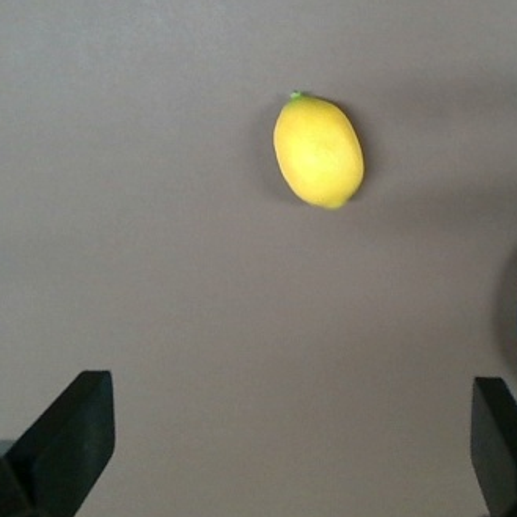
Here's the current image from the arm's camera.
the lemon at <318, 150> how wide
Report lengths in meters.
roughly 0.071 m
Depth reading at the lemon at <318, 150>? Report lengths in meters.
roughly 0.444 m
